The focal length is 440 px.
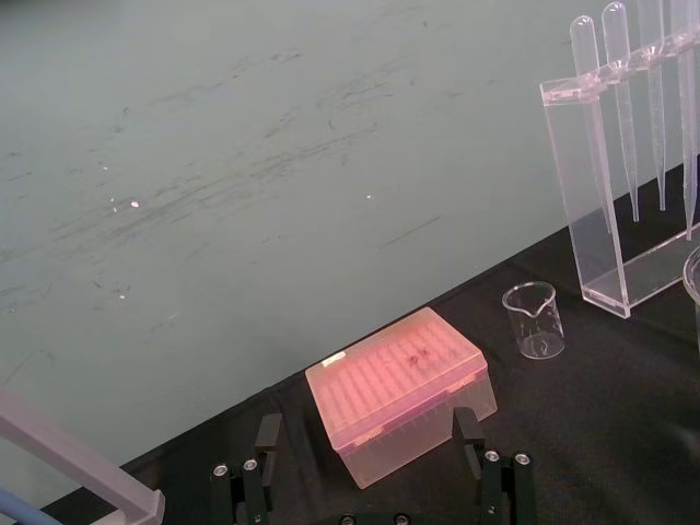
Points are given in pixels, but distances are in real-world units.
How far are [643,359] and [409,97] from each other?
478 millimetres

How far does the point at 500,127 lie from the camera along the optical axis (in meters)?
0.700

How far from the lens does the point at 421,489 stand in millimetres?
282

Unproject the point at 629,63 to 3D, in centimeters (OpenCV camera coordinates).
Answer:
(18.6, -13.4, 29.0)

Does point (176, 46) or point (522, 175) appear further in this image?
point (522, 175)

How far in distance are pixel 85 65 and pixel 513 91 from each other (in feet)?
1.972

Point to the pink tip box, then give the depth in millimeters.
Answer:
[396,383], 307 millimeters

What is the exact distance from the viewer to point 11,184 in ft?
1.720

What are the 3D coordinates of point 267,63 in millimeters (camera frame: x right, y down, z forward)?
(-114, -262, 569)

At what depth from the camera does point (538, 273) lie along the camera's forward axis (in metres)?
0.439

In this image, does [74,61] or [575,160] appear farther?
[74,61]

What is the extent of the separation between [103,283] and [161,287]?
74 mm

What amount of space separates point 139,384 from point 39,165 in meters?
0.333

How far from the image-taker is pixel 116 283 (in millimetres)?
594

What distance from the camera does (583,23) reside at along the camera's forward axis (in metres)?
0.287

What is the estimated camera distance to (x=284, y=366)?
0.712 metres

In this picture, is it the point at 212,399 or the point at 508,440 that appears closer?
the point at 508,440

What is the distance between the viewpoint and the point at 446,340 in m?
0.317
